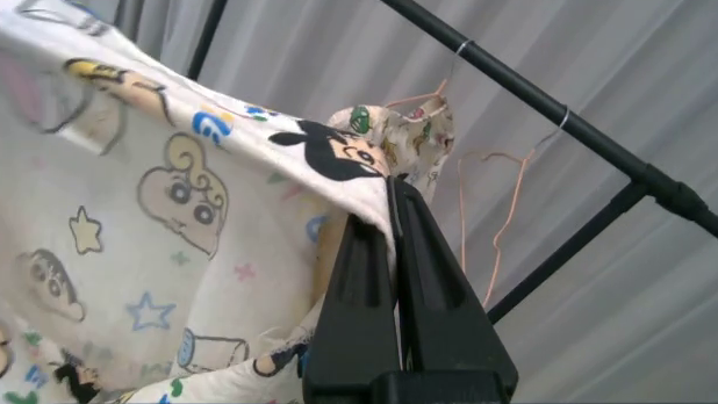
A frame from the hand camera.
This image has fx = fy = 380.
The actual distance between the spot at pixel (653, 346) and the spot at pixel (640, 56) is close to 84.4 centimeters.
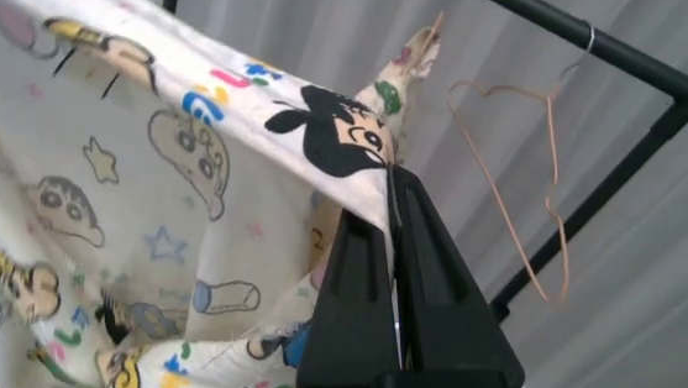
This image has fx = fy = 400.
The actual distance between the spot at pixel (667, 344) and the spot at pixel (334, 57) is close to 133.4 centimeters.
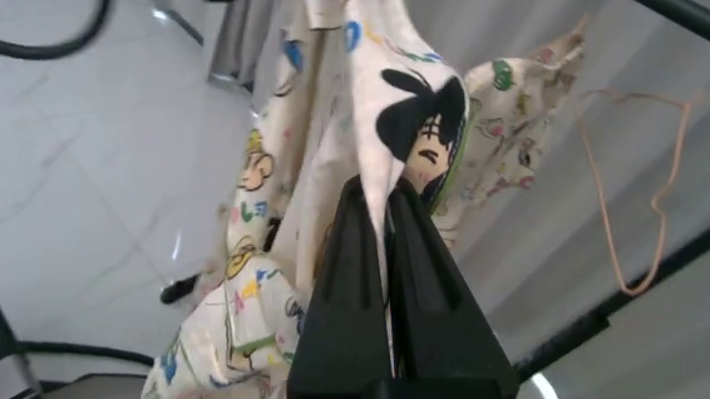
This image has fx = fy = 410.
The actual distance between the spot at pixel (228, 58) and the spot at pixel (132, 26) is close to 55.9 centimeters.
